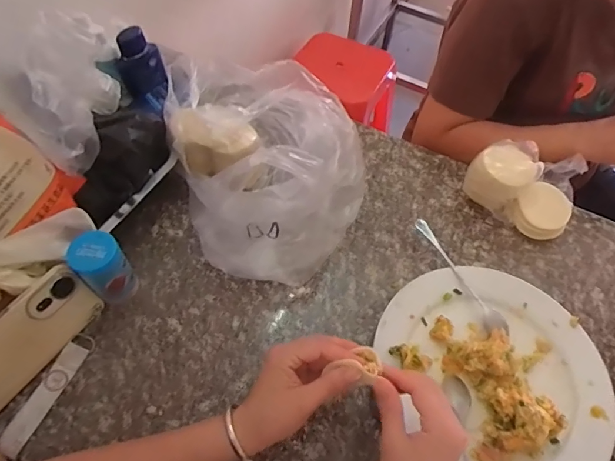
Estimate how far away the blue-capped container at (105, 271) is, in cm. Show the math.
Edge pixels: (76, 237), (132, 294)
Actual span ≈ 9.1 cm
Span in pixels = √((132 - 76)² + (294 - 237)²) = 80 px
Focal length ≈ 420 px
Depth = focal length · actual span / span in pixels = 420 · 9.1 / 80 = 47.8 cm
